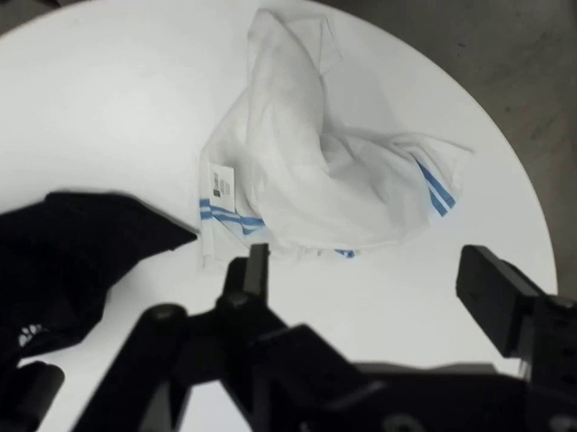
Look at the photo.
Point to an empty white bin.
I can't find the empty white bin in this picture.
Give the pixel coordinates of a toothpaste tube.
This photo doesn't show any toothpaste tube.
